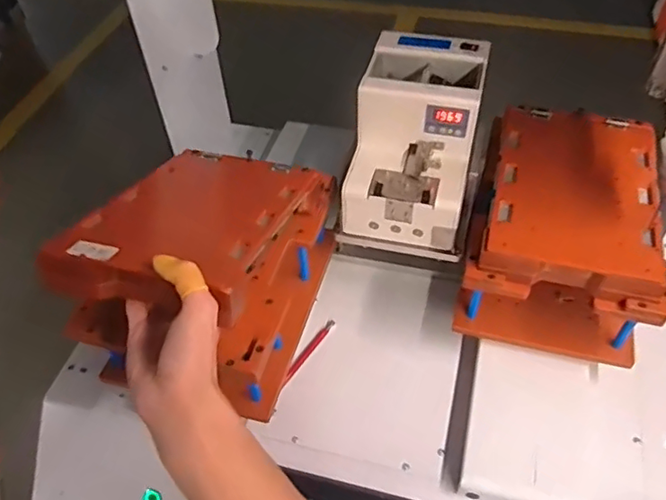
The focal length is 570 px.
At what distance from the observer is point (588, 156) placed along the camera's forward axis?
2.068 ft

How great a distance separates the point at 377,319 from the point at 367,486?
203 mm

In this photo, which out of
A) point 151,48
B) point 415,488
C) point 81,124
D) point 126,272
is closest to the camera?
point 126,272

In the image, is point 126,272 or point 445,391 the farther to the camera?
point 445,391

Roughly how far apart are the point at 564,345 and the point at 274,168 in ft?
1.243

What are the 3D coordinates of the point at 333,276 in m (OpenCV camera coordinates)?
(0.001, 0.035, 0.736)

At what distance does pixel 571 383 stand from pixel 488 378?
0.091 m

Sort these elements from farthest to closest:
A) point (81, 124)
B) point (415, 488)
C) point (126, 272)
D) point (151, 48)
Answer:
1. point (81, 124)
2. point (151, 48)
3. point (415, 488)
4. point (126, 272)

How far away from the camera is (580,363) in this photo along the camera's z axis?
616mm

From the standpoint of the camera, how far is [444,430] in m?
0.602

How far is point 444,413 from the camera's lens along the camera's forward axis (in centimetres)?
61.5

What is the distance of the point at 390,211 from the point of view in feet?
2.041

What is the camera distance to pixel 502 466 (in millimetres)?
554

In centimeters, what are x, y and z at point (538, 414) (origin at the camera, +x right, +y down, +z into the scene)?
(21.6, 17.3, 58.7)

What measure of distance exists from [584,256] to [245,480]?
0.372 metres

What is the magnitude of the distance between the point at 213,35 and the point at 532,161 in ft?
1.393

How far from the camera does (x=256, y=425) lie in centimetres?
60.1

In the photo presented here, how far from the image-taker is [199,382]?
0.385 m

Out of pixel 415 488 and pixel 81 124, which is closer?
pixel 415 488

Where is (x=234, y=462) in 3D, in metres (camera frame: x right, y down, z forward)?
(-0.067, 0.144, 0.376)

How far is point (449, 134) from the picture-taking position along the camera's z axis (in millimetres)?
619

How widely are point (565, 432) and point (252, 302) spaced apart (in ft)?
1.152
